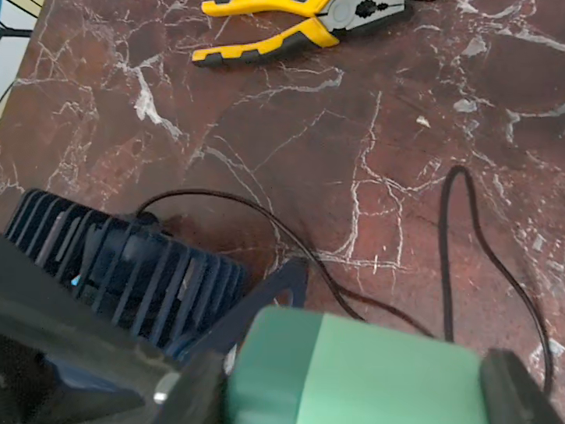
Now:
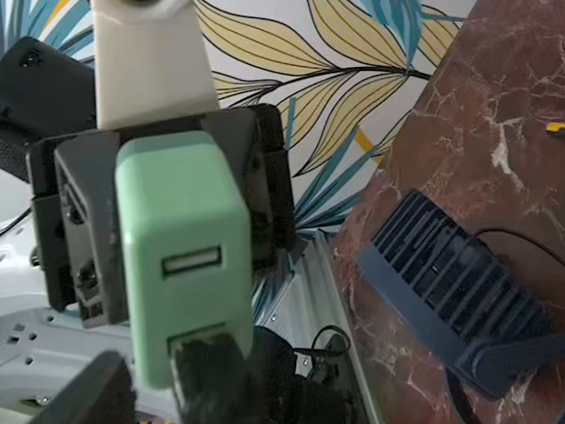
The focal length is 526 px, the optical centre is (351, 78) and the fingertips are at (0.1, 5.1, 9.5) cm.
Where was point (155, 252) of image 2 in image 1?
out of view
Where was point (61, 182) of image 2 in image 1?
out of view
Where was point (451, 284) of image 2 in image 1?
[121, 291]
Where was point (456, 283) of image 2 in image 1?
[127, 288]
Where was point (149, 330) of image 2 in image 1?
out of view
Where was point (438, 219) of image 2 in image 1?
[79, 217]
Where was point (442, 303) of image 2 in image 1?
[115, 320]
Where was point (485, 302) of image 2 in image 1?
[170, 294]
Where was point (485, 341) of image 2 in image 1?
[183, 342]
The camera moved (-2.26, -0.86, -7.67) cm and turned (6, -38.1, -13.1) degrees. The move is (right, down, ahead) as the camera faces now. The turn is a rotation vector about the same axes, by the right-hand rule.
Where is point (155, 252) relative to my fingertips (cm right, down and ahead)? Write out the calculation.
In image 1: out of view, so can't triangulate
Depth ≈ 10.7 cm
Right of the camera ≈ -4.0 cm
Down from the camera ≈ 3.3 cm
Offset = (right, down, depth) - fingertips = (-4.0, 3.3, 10.7) - (0.1, 5.1, 9.5) = (-4.1, -1.8, 1.2) cm
Between the fingers? no
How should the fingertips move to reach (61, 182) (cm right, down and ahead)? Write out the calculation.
In image 1: out of view, so can't triangulate
Depth ≈ 18.9 cm
Right of the camera ≈ -10.4 cm
Down from the camera ≈ 3.5 cm
Offset = (right, down, depth) - fingertips = (-10.4, 3.5, 18.9) - (0.1, 5.1, 9.5) = (-10.5, -1.6, 9.4) cm
Between the fingers? no
